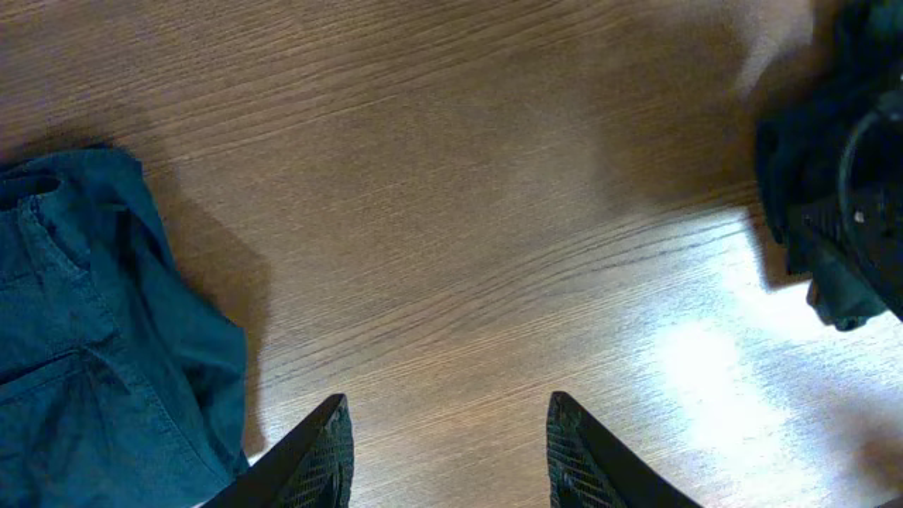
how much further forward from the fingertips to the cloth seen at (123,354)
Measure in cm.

14.0 cm

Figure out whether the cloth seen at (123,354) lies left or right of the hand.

left

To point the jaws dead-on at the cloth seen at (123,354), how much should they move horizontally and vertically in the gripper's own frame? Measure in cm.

left 19.1 cm and down 9.6 cm

